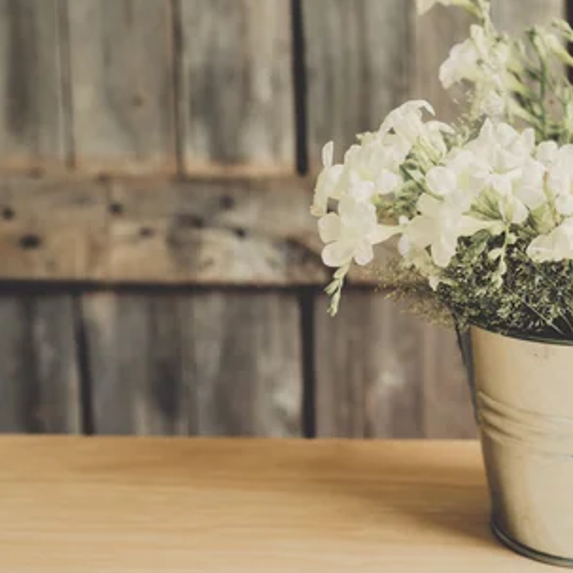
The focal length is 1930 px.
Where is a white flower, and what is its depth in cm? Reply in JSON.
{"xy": [441, 225], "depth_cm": 94.6}
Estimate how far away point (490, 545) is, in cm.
106.4
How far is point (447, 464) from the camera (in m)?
1.186
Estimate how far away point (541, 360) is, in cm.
99.0
